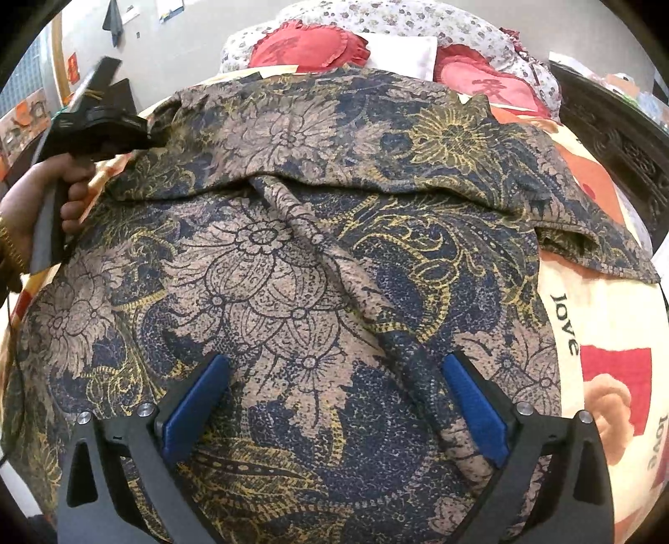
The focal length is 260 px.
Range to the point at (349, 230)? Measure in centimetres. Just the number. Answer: 14.3
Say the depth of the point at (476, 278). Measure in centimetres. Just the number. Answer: 12.5
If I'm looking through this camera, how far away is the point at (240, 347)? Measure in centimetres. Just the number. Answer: 11.0
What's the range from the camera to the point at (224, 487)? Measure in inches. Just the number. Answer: 2.8
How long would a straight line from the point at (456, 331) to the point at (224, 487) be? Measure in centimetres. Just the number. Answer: 12.6
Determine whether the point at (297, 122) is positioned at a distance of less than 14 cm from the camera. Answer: No
